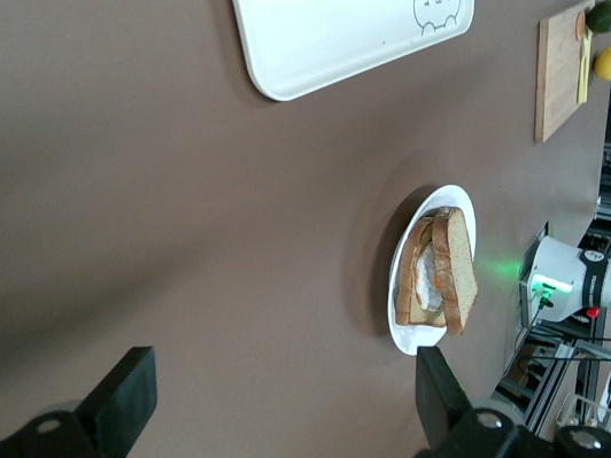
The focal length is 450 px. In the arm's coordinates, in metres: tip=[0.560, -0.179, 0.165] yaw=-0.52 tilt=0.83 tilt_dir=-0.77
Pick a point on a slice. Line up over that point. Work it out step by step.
Slice: at (453, 251)
Spot straight below the gripper: (100, 242)
Error right in the picture ≈ 0.372 m
Error up in the picture ≈ -0.114 m
Picture right, in the arm's axes = (cos(yaw), sin(yaw)) = (cos(-0.52), sin(-0.52)) = (0.868, -0.497)
Picture up, in the arm's axes = (-sin(yaw), cos(yaw)) = (0.497, 0.868)
Move = error right · picture right + error up · picture up = 0.372 · (0.868, -0.497) + (-0.114) · (0.497, 0.868) = (0.266, -0.284) m
New position = tip + move = (0.560, -0.179) + (0.266, -0.284) = (0.826, -0.463) m
Length of the move = √(0.266² + (-0.284)²) = 0.389 m
Lined up before the move (within 0.02 m)? 0.389 ≥ 0.02, so no
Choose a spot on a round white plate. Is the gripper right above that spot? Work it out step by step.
Round white plate: at (409, 338)
Spot straight below the gripper: (100, 242)
Error right in the picture ≈ 0.333 m
Error up in the picture ≈ -0.227 m
Picture right, in the arm's axes = (cos(yaw), sin(yaw)) = (cos(-0.52), sin(-0.52)) = (0.868, -0.497)
Picture up, in the arm's axes = (-sin(yaw), cos(yaw)) = (0.497, 0.868)
Move = error right · picture right + error up · picture up = 0.333 · (0.868, -0.497) + (-0.227) · (0.497, 0.868) = (0.176, -0.363) m
New position = tip + move = (0.560, -0.179) + (0.176, -0.363) = (0.736, -0.542) m
Length of the move = √(0.176² + (-0.363)²) = 0.403 m
Lined up (within 0.02 m)? 0.403 ≥ 0.02, so no
